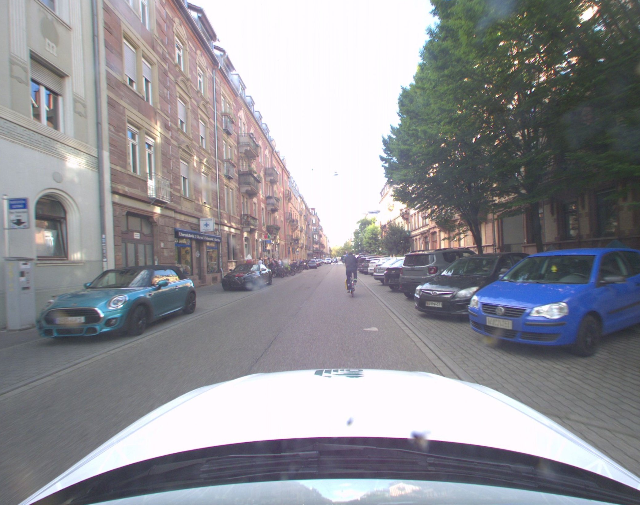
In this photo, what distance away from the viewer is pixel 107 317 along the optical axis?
5.80 m

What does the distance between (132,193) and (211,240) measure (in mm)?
7370

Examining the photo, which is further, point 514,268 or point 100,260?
point 100,260

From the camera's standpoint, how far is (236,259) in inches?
947

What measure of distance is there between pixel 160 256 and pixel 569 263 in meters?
14.9

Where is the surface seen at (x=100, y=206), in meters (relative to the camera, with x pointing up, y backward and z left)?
(1.60, -10.82, 7.66)

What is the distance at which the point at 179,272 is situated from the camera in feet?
28.3

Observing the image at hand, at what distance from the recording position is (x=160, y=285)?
726 centimetres

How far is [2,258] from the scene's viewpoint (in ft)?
25.2

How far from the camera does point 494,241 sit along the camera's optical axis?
848 inches

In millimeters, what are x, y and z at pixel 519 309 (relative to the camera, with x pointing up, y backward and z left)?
(-822, -4190, -2908)

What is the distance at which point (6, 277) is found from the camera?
772 cm

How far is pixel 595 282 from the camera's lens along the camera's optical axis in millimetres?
4249

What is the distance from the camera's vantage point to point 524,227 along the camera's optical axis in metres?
18.0

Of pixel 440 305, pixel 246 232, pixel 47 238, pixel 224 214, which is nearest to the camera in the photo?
pixel 440 305

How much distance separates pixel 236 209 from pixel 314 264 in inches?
1033

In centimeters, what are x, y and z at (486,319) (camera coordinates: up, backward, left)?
(-103, -451, -261)

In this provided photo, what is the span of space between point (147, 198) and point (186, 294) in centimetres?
671

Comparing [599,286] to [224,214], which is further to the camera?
[224,214]

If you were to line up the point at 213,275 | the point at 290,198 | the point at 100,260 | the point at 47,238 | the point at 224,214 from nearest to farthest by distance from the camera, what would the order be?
the point at 47,238
the point at 100,260
the point at 213,275
the point at 224,214
the point at 290,198

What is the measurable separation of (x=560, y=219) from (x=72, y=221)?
2109cm

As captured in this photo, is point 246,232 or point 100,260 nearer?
point 100,260

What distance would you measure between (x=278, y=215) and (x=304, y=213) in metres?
35.3
